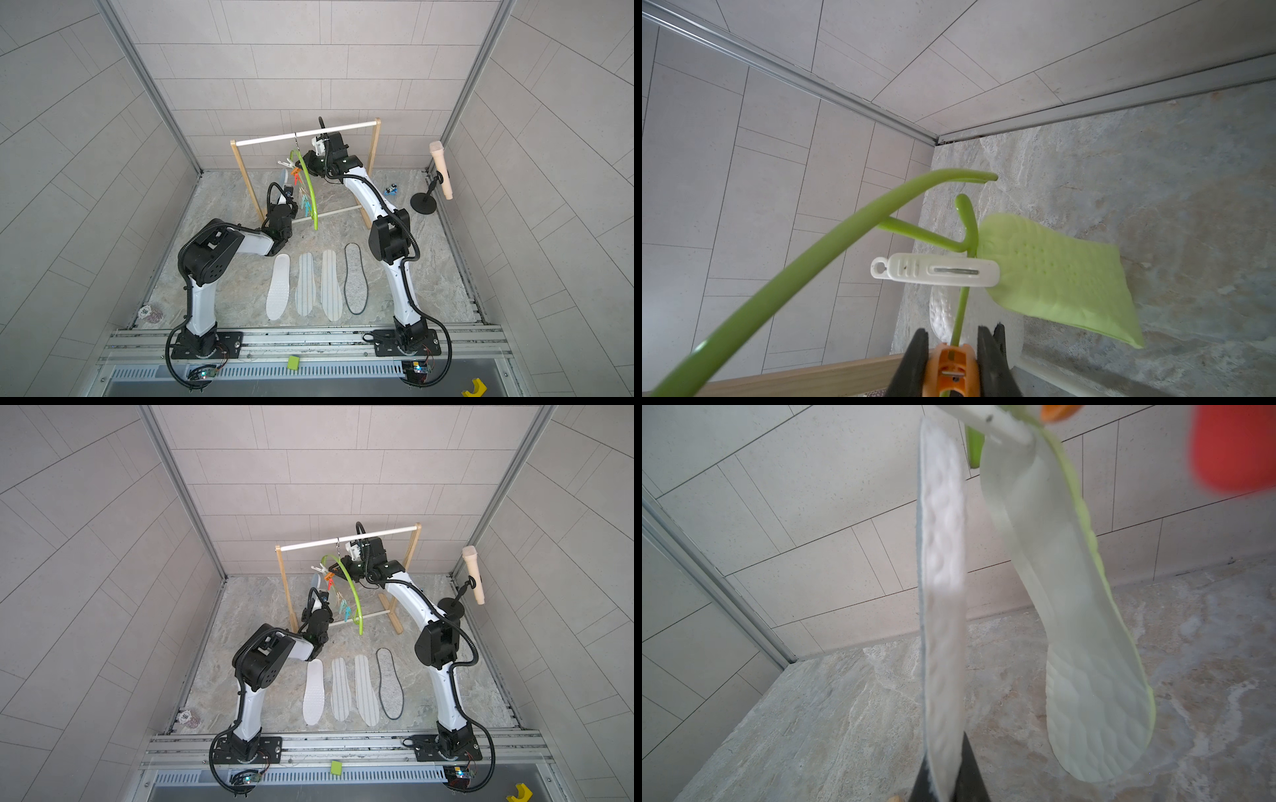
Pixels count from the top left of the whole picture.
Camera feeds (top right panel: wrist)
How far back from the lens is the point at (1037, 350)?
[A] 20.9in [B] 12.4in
[B]
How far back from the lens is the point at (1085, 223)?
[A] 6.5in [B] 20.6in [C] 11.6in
[C]
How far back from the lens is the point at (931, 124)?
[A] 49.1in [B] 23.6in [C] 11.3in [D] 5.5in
[B]
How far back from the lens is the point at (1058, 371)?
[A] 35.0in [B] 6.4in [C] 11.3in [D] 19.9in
[C]
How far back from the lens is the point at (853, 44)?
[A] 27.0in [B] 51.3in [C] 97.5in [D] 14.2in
[D]
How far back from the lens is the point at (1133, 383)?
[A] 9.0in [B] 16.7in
[A]
